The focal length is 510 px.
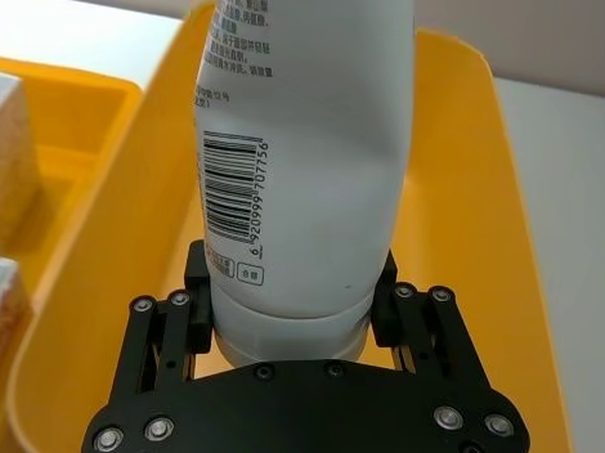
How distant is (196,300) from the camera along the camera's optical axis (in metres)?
0.151

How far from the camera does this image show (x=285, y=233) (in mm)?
117

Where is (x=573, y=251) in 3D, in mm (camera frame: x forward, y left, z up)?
(391, -204, -18)

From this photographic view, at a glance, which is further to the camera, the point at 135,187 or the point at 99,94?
the point at 99,94

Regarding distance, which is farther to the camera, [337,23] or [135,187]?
[135,187]

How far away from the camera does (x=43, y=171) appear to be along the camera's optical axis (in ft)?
1.125

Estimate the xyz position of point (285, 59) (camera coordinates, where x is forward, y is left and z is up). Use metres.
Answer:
(0.093, 0.003, 0.031)

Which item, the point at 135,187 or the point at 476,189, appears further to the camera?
the point at 476,189

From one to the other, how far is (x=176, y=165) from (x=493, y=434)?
247mm

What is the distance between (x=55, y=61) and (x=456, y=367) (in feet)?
1.359

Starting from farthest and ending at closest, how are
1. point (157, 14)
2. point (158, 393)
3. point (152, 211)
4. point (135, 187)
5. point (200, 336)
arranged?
1. point (157, 14)
2. point (152, 211)
3. point (135, 187)
4. point (200, 336)
5. point (158, 393)

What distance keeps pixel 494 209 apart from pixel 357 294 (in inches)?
6.81

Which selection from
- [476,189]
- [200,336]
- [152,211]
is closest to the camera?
[200,336]

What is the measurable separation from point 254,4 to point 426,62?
273 millimetres

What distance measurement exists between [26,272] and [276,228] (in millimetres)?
250

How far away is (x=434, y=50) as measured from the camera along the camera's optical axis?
1.082ft

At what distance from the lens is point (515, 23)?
0.439 metres

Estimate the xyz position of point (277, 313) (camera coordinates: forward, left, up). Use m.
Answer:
(0.134, 0.007, -0.023)

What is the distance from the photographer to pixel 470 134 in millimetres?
329

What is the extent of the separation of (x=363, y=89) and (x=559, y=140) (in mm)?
424

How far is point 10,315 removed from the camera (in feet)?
0.667

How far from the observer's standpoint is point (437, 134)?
0.363 metres

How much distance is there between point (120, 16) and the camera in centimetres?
46.3
